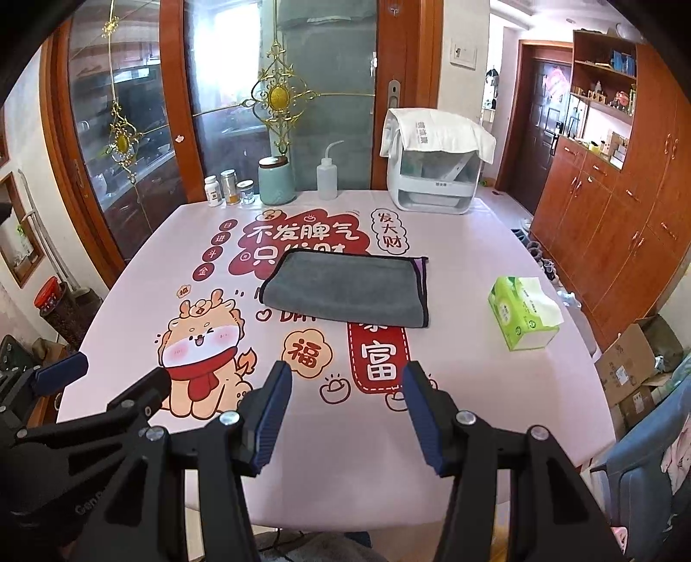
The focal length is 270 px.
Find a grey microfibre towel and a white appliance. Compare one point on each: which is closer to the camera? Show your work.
Grey microfibre towel: at (341, 287), depth ~ 50.3 cm
White appliance: at (435, 151), depth ~ 56.2 cm
Depths: 50.3 < 56.2
Closer to the camera: grey microfibre towel
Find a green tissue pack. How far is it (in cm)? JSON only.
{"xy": [529, 317], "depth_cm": 37.5}
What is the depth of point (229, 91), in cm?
58.8
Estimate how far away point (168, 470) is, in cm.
5.6
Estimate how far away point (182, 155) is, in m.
0.699
